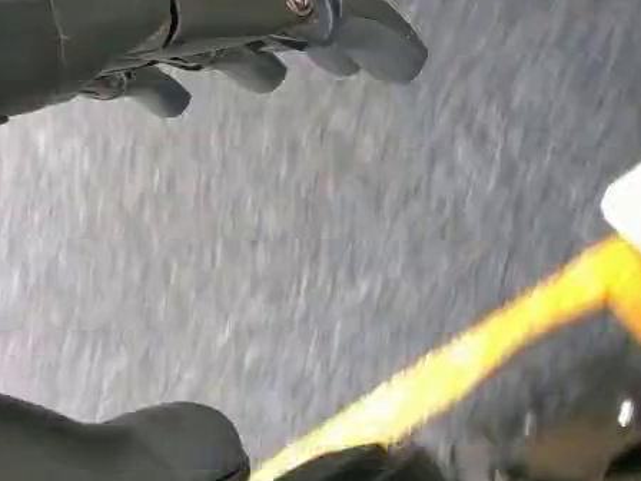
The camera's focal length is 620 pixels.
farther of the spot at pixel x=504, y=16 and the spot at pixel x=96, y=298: the spot at pixel x=96, y=298
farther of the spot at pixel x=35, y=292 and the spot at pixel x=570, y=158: the spot at pixel x=35, y=292
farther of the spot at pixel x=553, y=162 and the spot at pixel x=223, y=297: the spot at pixel x=223, y=297
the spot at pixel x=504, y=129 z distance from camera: 512 mm
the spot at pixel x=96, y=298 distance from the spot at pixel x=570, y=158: 486 mm
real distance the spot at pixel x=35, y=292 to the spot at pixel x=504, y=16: 571 mm
